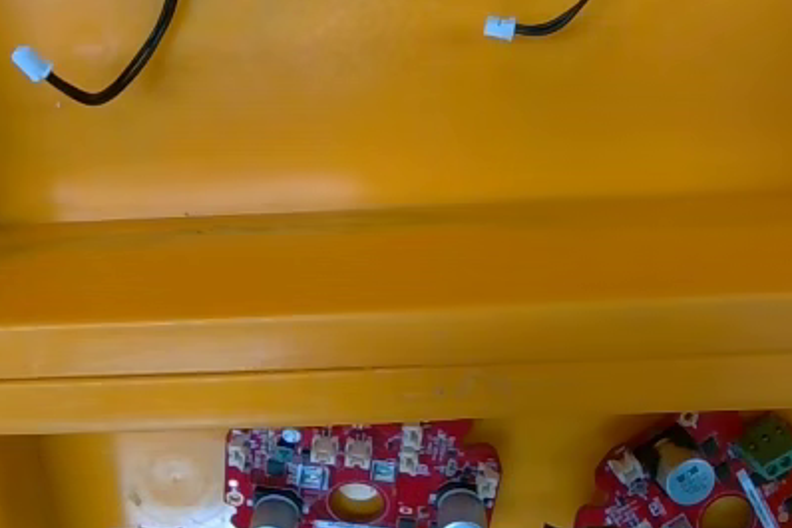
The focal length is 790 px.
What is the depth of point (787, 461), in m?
0.251
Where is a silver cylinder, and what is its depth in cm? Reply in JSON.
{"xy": [462, 525], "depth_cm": 24.5}
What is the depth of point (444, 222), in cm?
23.6
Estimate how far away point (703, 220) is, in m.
0.223
